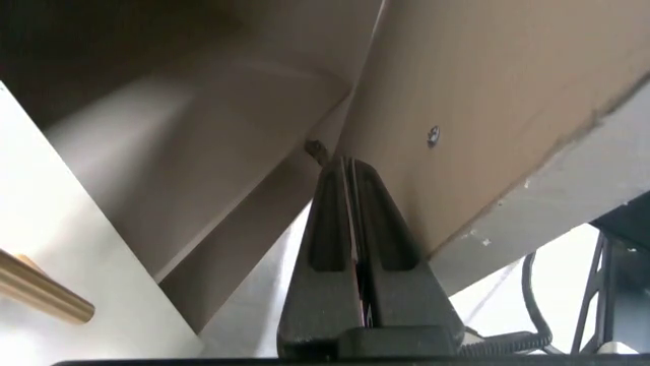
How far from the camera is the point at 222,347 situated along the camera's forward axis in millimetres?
691
